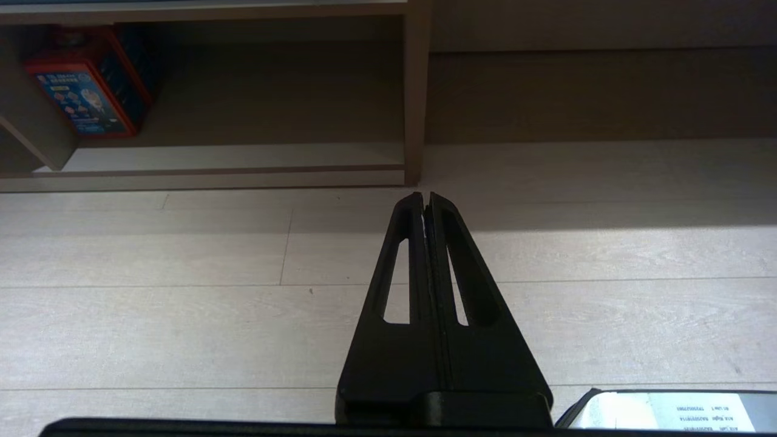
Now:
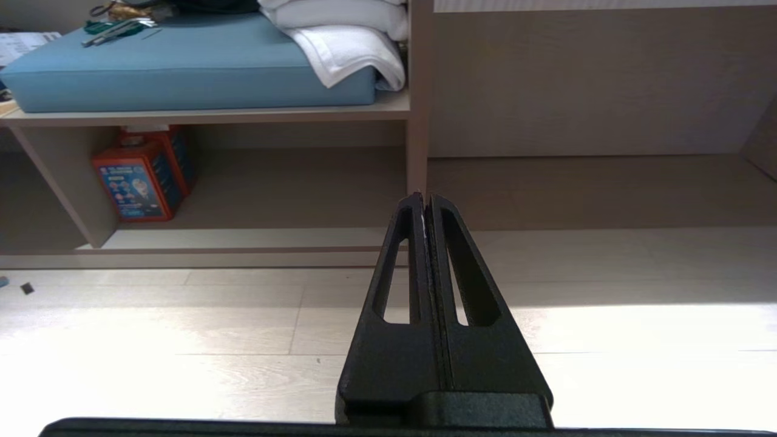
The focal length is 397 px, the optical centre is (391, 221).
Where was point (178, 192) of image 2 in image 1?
[140, 101]
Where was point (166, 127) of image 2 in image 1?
[111, 22]
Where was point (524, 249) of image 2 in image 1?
[534, 164]
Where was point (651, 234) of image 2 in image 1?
[676, 147]
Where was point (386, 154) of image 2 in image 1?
[381, 50]
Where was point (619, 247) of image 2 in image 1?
[639, 162]
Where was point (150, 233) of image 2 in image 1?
[116, 152]
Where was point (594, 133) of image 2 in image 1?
[626, 21]
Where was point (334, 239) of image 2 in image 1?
[322, 157]
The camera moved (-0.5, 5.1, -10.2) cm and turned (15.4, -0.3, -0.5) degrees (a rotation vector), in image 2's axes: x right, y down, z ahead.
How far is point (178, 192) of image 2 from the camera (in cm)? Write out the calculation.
Same point in image 1: (140, 101)
Lens distortion: small
With the camera's turn undone = (140, 101) rotated by (-15.4, 0.3, 0.5) degrees = (154, 209)
Shift in x = 154 - 178 = -24 px
Pixels from centre = 154 - 391 = -237 px
Depth = (focal length * move right - pixels from centre * move ahead) / shift = (397 * (-0.5) - (-237) * (-10.2)) / (-24) = (-198.5 - 2417.4) / (-24) = -2615.9 / (-24) = 109.0 cm
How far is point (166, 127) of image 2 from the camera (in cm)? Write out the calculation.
Same point in image 1: (111, 22)
Lens distortion: small
With the camera's turn undone = (111, 22) rotated by (-15.4, 0.3, 0.5) degrees = (140, 141)
Shift in x = 140 - 166 = -26 px
Pixels from centre = 140 - 391 = -251 px
Depth = (focal length * move right - pixels from centre * move ahead) / shift = (397 * (-0.5) - (-251) * (-10.2)) / (-26) = (-198.5 - 2560.2) / (-26) = -2758.7 / (-26) = 106.1 cm
